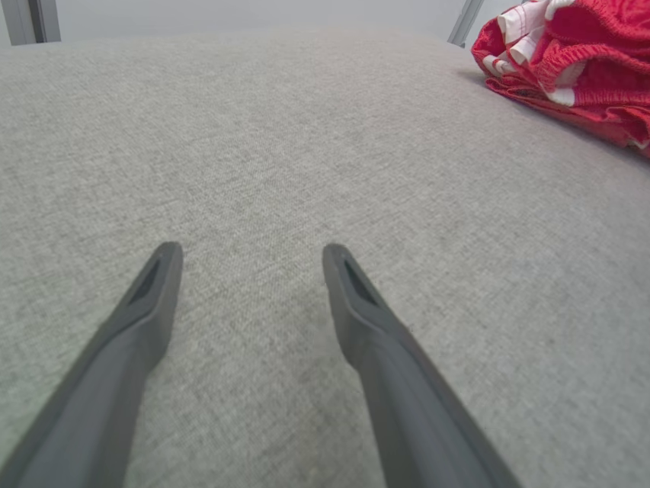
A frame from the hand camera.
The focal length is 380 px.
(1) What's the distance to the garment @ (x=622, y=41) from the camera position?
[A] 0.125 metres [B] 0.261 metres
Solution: B
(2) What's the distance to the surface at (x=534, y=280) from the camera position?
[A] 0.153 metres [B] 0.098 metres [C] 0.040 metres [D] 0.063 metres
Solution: A
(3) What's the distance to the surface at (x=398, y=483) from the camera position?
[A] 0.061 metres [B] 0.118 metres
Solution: A
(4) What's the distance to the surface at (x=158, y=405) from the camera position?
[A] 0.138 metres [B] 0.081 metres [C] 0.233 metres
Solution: B
